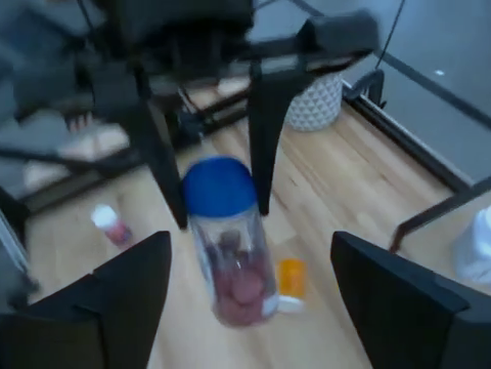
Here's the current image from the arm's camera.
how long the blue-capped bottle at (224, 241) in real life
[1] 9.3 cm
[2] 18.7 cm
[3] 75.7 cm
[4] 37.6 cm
[1] 9.3 cm
